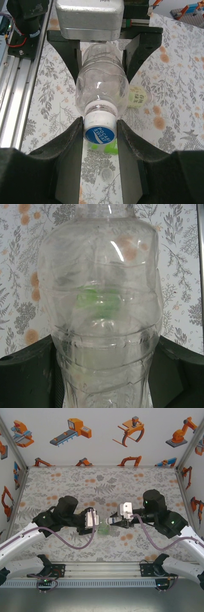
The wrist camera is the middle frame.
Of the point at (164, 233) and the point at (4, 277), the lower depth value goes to the point at (164, 233).
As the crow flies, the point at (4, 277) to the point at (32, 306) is 127 millimeters.
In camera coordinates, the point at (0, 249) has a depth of 472 millimeters.
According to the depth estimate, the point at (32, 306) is 421 millimeters from the camera.
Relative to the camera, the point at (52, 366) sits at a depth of 94 millimeters.
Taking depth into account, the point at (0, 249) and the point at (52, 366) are 499 millimeters apart.
